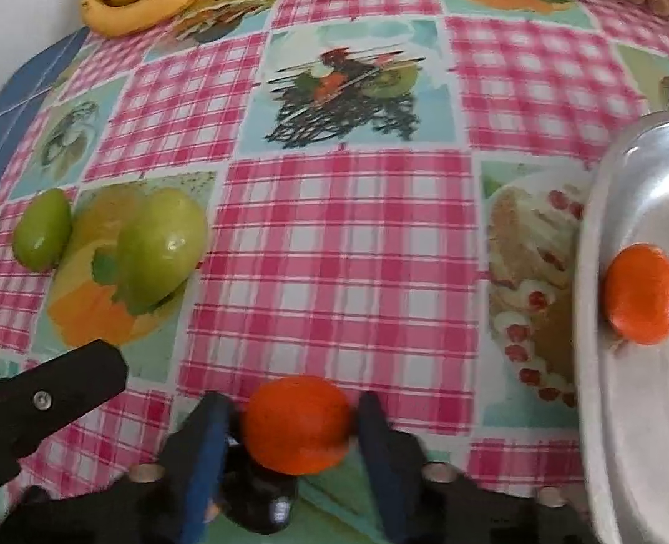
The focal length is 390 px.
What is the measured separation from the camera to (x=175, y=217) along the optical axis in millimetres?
151

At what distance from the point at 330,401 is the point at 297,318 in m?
0.05

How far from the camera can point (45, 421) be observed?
0.241ft

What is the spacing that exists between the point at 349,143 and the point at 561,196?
0.11 meters

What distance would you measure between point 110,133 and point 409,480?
0.29m

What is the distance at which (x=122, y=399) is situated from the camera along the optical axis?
157mm

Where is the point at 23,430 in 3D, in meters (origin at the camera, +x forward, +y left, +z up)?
(0.064, 0.075, -0.038)

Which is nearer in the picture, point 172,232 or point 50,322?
point 172,232

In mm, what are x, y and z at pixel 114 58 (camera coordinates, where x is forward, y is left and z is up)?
(301, 215, 227)

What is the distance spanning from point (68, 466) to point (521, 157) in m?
0.28

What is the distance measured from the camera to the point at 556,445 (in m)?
0.12

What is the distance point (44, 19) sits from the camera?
1.221 ft

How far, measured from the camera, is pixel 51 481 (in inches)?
5.65

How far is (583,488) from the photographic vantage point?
10.6 cm

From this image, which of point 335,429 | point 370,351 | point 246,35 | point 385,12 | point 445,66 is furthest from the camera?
point 246,35

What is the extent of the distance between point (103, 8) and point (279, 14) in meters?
0.24

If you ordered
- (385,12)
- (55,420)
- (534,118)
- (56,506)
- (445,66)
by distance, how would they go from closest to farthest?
(56,506), (55,420), (534,118), (445,66), (385,12)

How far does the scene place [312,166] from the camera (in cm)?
18.4

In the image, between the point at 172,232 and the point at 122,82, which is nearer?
the point at 172,232

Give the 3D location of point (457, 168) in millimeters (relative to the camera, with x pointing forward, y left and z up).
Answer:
(168, -58, 48)

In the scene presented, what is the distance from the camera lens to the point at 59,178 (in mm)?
239

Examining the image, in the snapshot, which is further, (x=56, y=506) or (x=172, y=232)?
(x=172, y=232)
